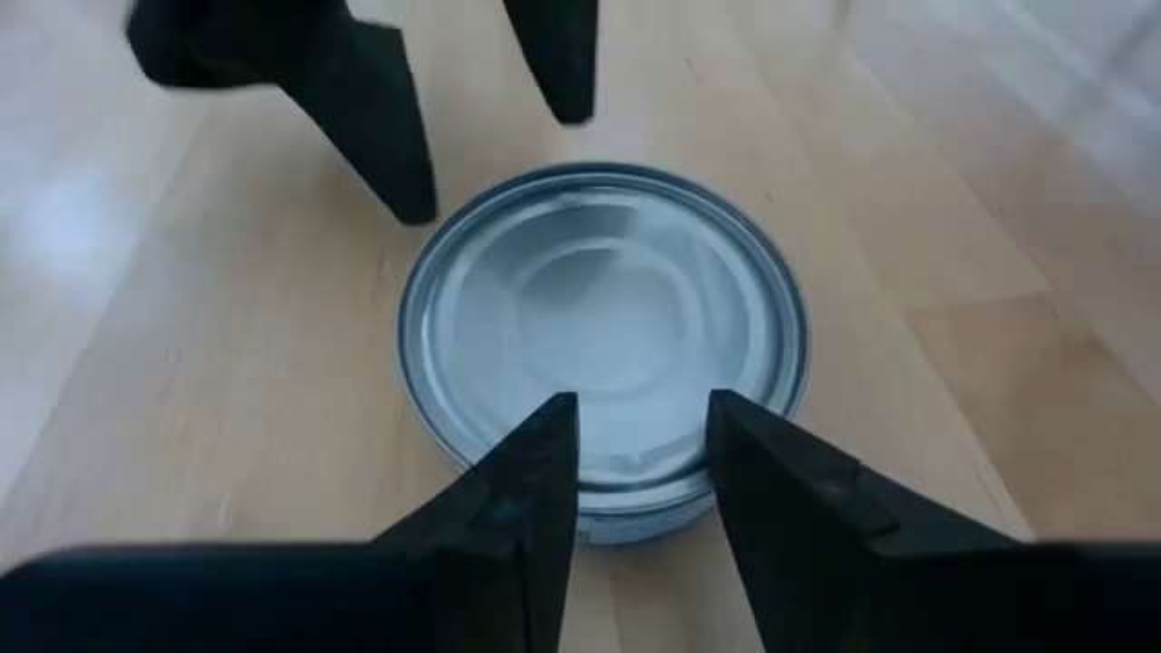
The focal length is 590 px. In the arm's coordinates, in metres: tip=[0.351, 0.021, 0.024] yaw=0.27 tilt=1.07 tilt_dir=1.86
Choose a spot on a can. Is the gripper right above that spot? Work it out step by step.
Can: pixel (603, 289)
Going straight down, the gripper lands at: (632, 449)
Error right in the image ≈ -0.005 m
Error up in the image ≈ 0.040 m
Image right, in the arm's axes = (cos(yaw), sin(yaw)) = (cos(0.27), sin(0.27)) = (0.964, 0.267)
Image up, in the arm's axes = (-sin(yaw), cos(yaw)) = (-0.267, 0.964)
Move = error right × image right + error up × image up = -0.005 × (0.964, 0.267) + 0.040 × (-0.267, 0.964) = (-0.015, 0.037) m
Target = tip + move = (0.351, 0.021) + (-0.015, 0.037) = (0.336, 0.058) m
Length of the move = √((-0.015)² + 0.037²) = 0.040 m
Lined up (within 0.02 m)? 0.040 ≥ 0.02, so no
